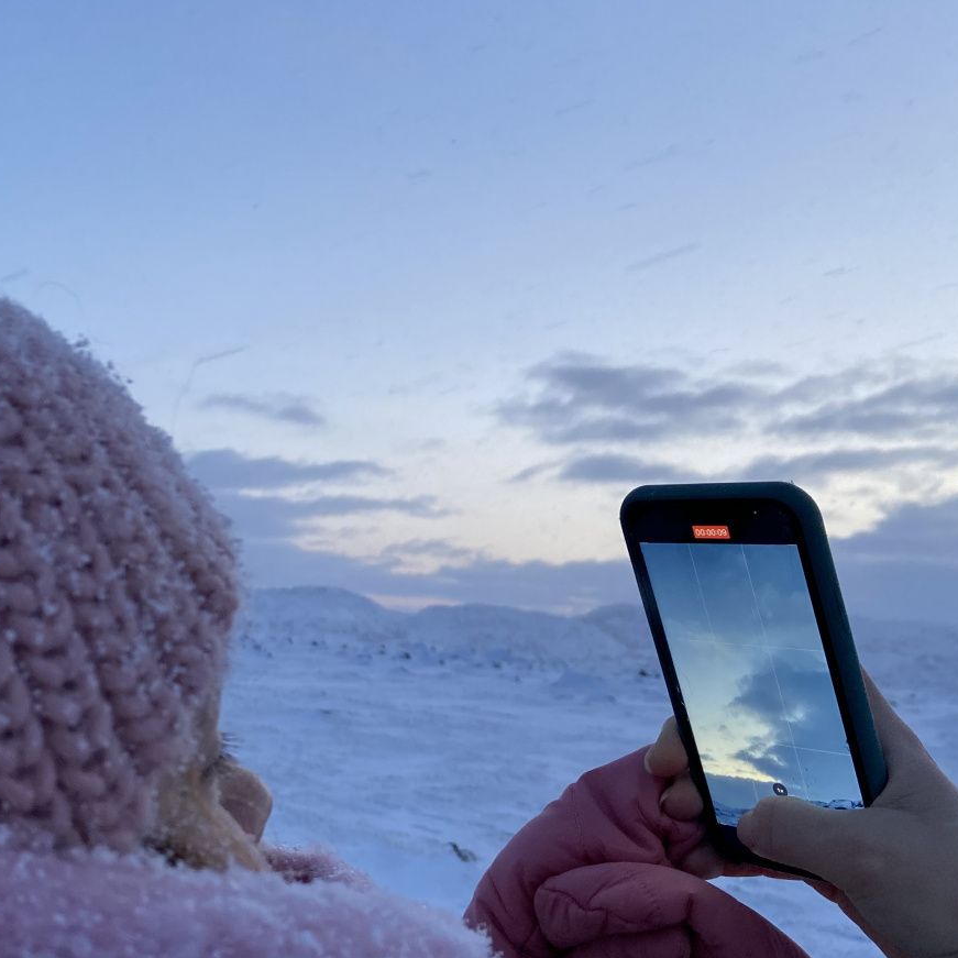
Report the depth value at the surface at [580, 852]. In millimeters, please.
Looking through the camera, the surface at [580, 852] is about 606 mm away.
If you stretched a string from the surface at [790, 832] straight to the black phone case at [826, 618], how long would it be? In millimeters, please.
The straight-line distance between the surface at [790, 832] and the black phone case at [826, 618] is 84 mm.
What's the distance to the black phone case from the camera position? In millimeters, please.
The estimated depth of the black phone case from the camera is 568 mm.
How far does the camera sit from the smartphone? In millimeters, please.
Along the camera's viewing axis, the smartphone is 595 mm out.
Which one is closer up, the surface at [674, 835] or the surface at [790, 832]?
Looking at the surface at [674, 835] and the surface at [790, 832], the camera sits closer to the surface at [790, 832].
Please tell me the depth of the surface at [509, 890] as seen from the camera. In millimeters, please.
From the viewpoint of this photo, the surface at [509, 890] is 604 mm away.
